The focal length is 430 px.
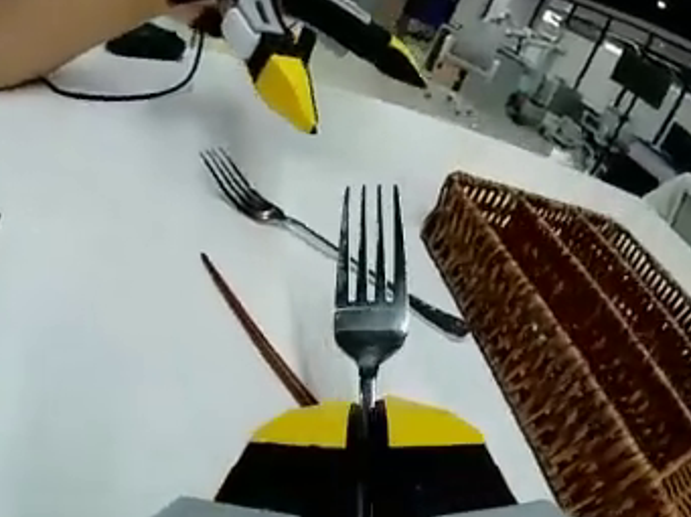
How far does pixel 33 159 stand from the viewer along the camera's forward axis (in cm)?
21.9

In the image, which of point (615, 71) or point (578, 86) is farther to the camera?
point (578, 86)

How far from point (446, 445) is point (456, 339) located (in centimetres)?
17.0

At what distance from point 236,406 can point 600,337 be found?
23.1 cm

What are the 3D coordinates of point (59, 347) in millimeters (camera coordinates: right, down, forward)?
(-118, 41, 148)

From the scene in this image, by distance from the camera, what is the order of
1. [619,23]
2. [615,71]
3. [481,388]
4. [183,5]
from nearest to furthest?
[481,388]
[183,5]
[615,71]
[619,23]

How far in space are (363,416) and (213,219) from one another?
176 millimetres

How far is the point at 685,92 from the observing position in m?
3.884

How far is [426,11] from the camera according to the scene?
4917 mm

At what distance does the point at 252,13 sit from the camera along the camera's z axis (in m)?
0.229

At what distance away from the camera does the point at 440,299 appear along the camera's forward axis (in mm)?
273

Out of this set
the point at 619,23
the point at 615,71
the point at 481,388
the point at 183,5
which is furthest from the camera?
the point at 619,23

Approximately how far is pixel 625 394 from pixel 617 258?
5.75 inches

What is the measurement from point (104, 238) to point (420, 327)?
0.598 ft

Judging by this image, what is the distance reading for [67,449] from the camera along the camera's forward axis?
4.73 inches

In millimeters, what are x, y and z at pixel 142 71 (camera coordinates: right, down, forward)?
(-212, -186, 377)

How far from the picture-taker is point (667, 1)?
3475mm

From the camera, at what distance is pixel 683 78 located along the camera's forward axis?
386.0cm

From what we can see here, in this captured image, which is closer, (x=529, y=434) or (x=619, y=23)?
(x=529, y=434)

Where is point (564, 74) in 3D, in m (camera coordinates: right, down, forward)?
(2.909, -2.384, 4.775)

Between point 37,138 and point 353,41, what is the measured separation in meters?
0.247

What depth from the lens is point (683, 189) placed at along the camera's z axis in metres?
1.325

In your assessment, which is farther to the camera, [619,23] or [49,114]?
[619,23]
